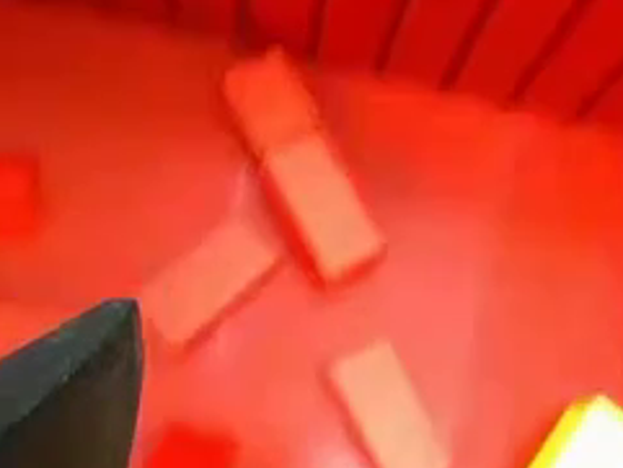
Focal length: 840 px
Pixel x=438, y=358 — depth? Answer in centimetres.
The estimated depth of pixel x=438, y=358 from the camera is 36.4 cm.

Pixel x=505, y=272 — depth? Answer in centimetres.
The estimated depth of pixel x=505, y=272 from the camera is 37.7 cm.

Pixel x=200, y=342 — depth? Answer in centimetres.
The estimated depth of pixel x=200, y=342 from the camera is 35.6 cm.

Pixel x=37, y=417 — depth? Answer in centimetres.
The estimated depth of pixel x=37, y=417 from the camera is 7.6 cm.

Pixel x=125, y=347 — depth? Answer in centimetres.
The estimated depth of pixel x=125, y=347 from the camera is 9.9 cm.

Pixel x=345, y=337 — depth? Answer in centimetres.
The estimated depth of pixel x=345, y=337 from the camera is 36.3 cm.

